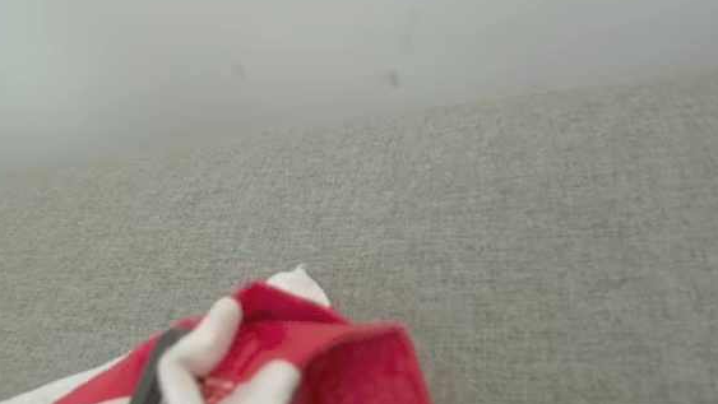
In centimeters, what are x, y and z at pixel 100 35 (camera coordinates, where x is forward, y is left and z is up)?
(39.8, 16.8, 11.1)

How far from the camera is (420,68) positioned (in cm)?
39.2

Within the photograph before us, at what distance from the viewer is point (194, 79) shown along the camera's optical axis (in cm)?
41.5

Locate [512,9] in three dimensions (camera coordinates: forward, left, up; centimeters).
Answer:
(36.1, -7.3, 9.6)

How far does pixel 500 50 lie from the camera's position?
0.378m

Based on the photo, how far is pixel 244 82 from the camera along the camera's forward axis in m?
0.413

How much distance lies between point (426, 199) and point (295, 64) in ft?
0.839

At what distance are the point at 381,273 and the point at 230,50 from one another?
0.286 m

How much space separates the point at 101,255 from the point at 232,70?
0.828ft

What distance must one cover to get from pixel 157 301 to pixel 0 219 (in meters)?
0.101

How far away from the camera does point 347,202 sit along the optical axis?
168 millimetres

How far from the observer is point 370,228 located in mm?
160

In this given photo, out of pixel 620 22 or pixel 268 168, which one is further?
pixel 620 22

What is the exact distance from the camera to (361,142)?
0.187m

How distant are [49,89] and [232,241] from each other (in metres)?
0.346

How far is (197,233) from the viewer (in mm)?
168

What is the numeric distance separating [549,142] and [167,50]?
11.78 inches

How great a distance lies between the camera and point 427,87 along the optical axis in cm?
39.9

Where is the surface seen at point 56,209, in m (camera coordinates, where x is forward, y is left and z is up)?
(0.204, 0.106, -0.001)
